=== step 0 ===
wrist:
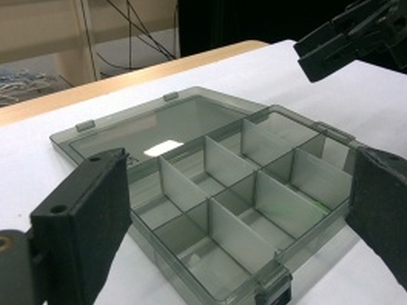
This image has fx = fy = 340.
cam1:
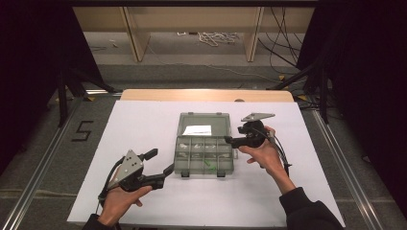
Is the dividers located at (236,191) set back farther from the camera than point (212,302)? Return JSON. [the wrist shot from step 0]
{"value": true}
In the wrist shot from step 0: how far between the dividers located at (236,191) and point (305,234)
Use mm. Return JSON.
{"value_mm": 65}
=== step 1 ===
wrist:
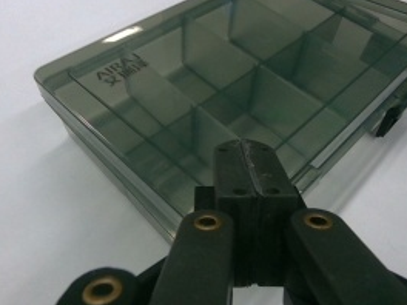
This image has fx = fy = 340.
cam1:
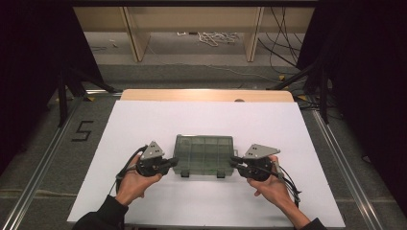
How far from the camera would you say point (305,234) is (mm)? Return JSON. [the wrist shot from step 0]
{"value_mm": 205}
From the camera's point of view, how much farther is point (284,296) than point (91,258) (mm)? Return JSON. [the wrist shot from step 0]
{"value_mm": 128}
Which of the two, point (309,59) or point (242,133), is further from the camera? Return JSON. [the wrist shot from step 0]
{"value": "point (242,133)"}
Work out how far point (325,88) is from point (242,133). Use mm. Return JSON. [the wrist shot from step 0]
{"value_mm": 220}
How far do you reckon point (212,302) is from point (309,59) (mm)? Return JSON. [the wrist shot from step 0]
{"value_mm": 195}
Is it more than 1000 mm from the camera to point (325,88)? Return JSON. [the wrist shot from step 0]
{"value": false}
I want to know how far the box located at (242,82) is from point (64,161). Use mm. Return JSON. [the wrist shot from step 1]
{"value_mm": 111}
